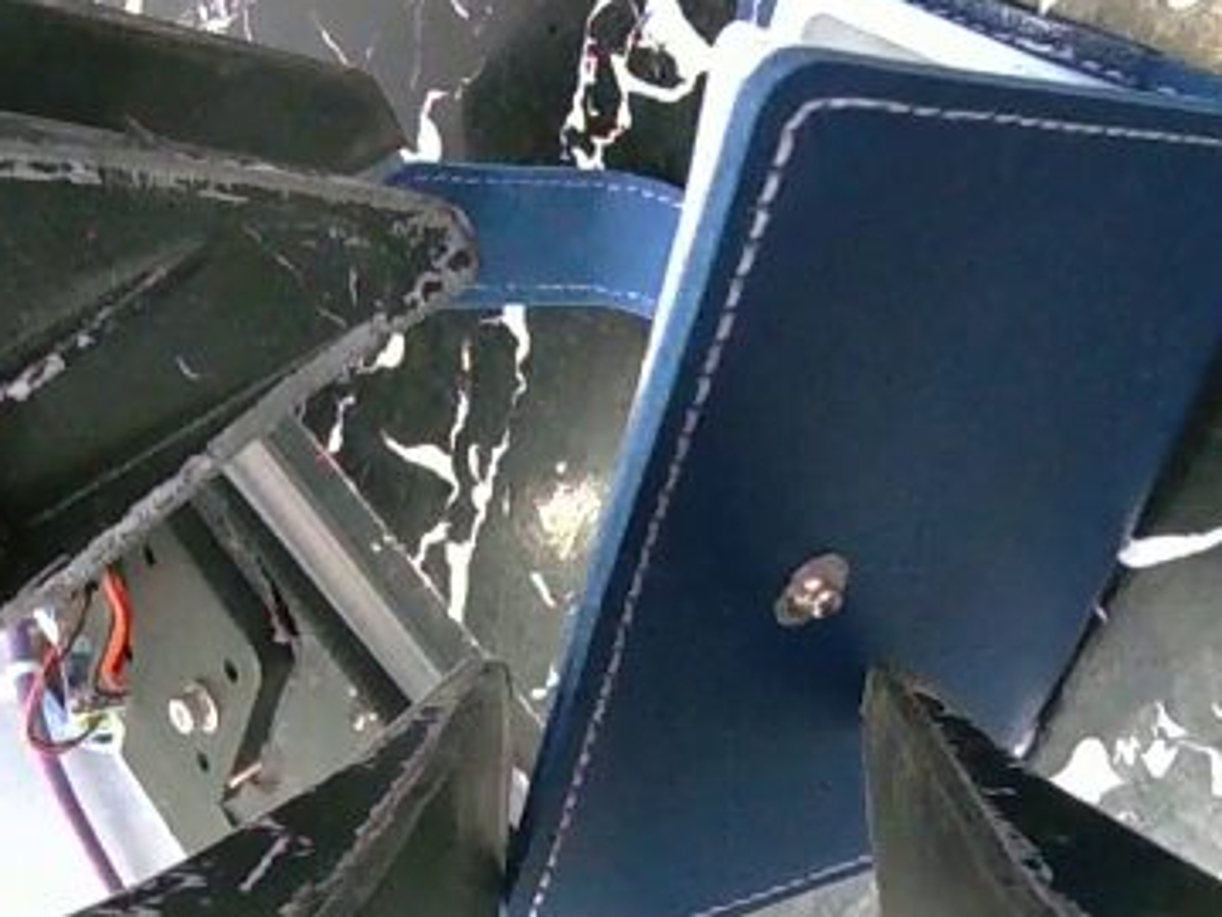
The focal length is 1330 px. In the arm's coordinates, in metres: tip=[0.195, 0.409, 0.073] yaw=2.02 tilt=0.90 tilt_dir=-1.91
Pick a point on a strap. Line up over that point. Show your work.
Strap: pixel (565, 236)
Going straight down, the gripper lands at: (693, 696)
Gap right in the picture ≈ -0.057 m
Gap up in the picture ≈ 0.047 m
Picture right, in the arm's axes = (cos(yaw), sin(yaw)) = (cos(2.02), sin(2.02)) = (-0.434, 0.901)
Picture up, in the arm's axes = (-sin(yaw), cos(yaw)) = (-0.901, -0.434)
Move = gap right × picture right + gap up × picture up = -0.057 × (-0.434, 0.901) + 0.047 × (-0.901, -0.434) = (-0.018, -0.072) m
Target = tip + move = (0.195, 0.409) + (-0.018, -0.072) = (0.177, 0.337) m
Length of the move = √((-0.018)² + (-0.072)²) = 0.074 m
Lined up already (within 0.02 m)? 0.074 ≥ 0.02, so no
